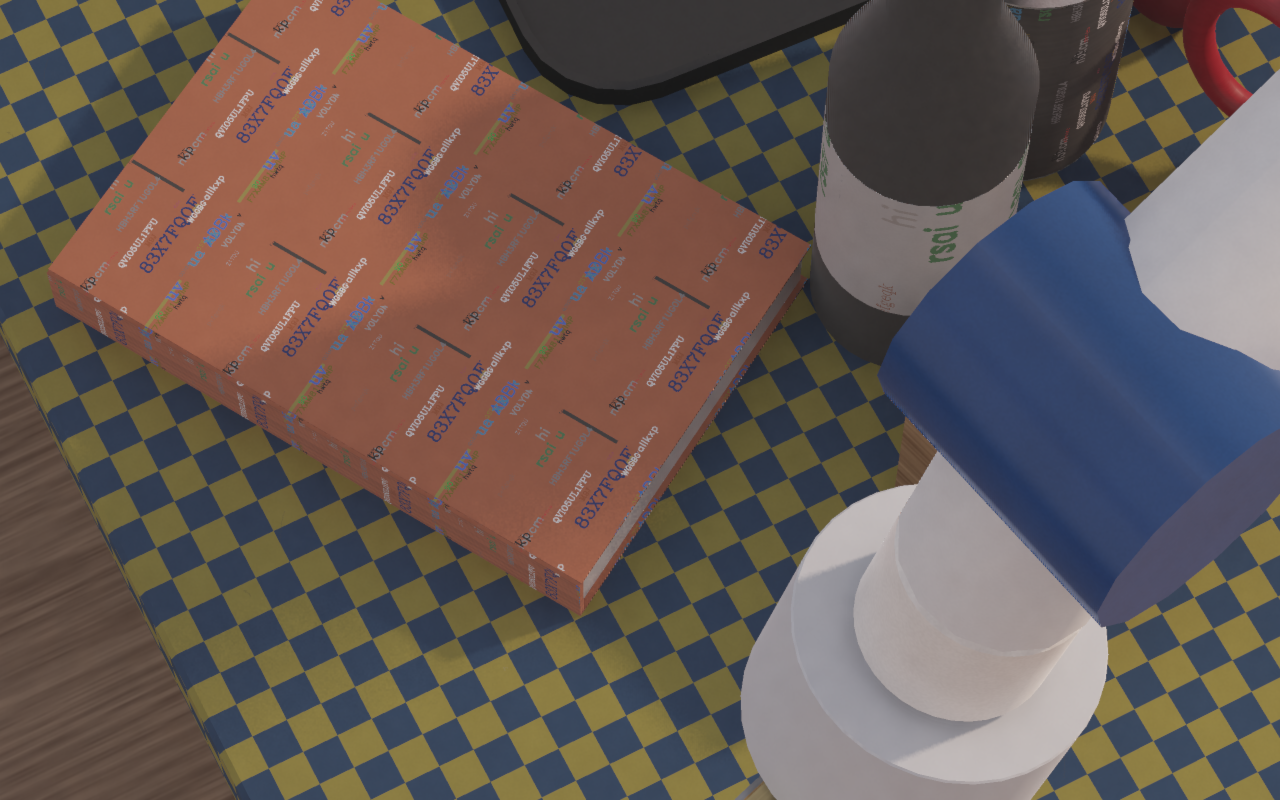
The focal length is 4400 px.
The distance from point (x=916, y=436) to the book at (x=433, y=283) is 0.16 metres.
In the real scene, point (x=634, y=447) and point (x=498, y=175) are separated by 0.10 metres, point to point.
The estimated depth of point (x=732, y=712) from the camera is 1.32 metres.
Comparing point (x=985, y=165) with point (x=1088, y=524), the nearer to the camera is point (x=1088, y=524).
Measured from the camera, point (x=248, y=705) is 1.32 metres away.
